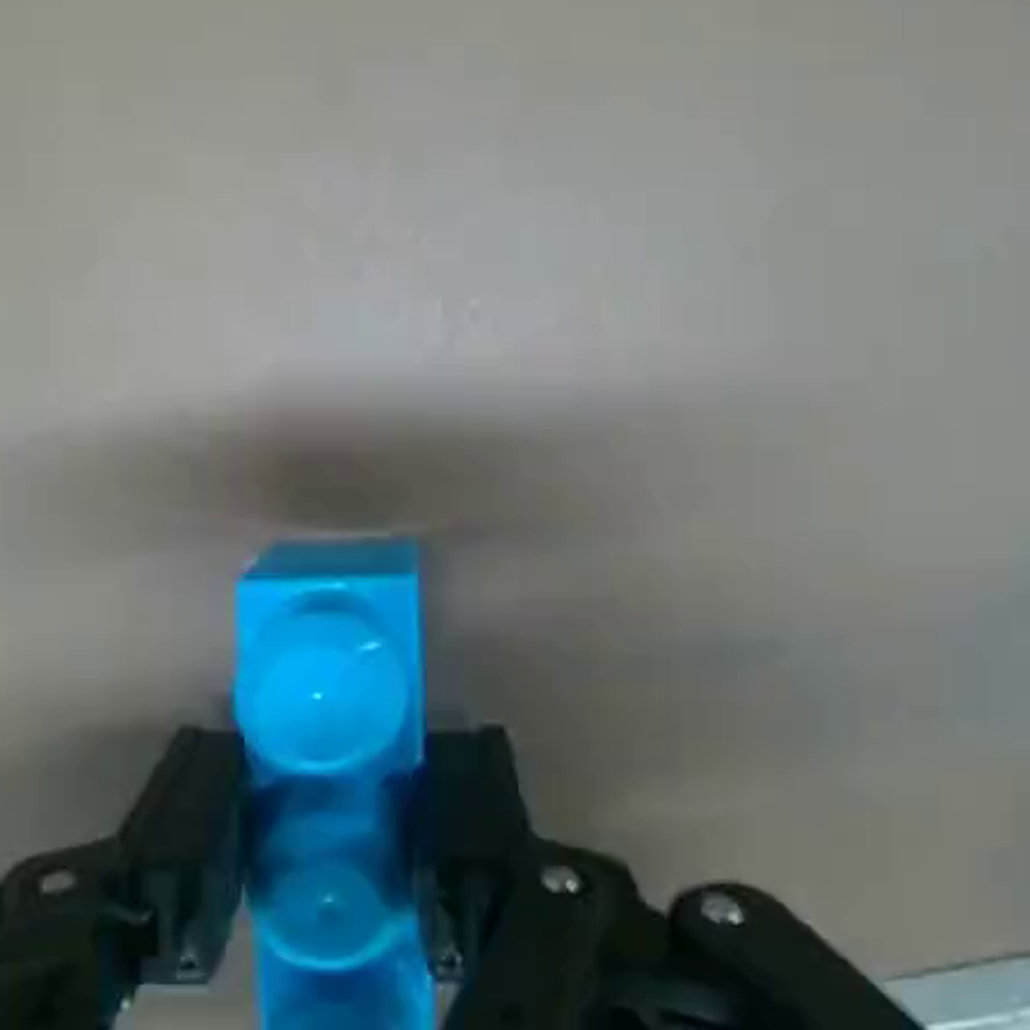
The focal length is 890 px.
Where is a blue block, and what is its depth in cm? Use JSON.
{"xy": [327, 688], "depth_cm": 12.5}
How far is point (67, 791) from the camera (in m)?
0.193
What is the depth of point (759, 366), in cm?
18.5
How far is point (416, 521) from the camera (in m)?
0.188
